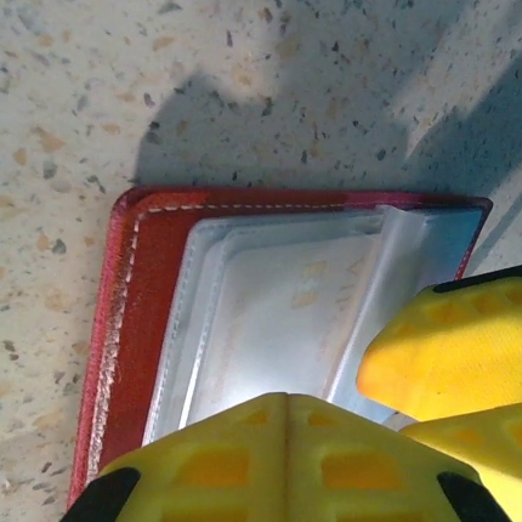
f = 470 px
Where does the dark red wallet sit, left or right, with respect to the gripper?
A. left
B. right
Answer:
A
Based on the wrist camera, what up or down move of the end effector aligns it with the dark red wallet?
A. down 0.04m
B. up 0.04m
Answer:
B
